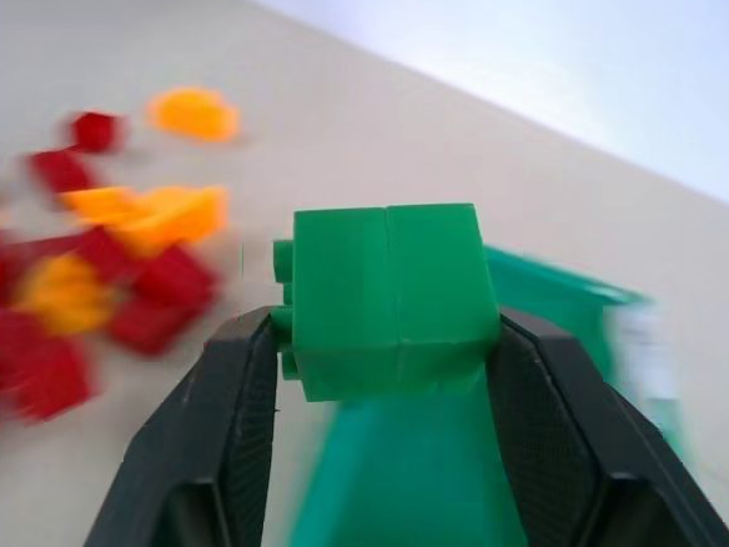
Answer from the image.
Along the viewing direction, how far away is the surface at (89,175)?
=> 33.2 cm
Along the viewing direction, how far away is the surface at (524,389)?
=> 7.7 cm
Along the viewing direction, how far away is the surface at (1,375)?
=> 21.1 cm
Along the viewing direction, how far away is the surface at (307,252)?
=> 9.7 cm
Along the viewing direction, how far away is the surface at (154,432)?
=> 6.3 cm
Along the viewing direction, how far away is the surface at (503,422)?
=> 8.7 cm
